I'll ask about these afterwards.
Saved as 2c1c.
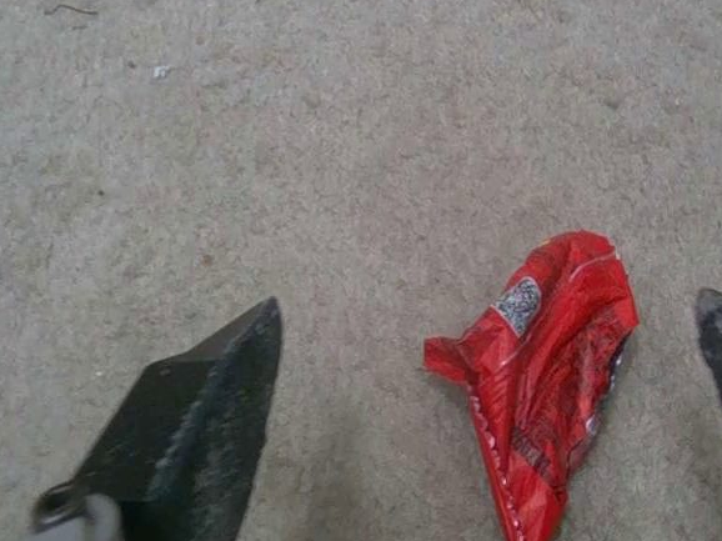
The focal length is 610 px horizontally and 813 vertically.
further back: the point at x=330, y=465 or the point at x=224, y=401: the point at x=330, y=465
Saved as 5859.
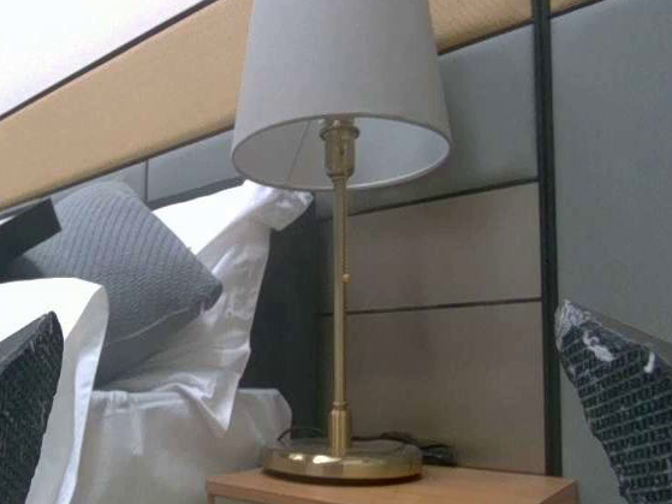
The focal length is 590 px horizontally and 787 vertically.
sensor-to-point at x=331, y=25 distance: 29.0 in
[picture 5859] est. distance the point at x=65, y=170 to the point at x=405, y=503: 49.6 in
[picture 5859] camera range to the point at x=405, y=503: 24.1 in
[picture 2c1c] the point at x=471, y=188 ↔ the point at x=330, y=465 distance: 3.4 in
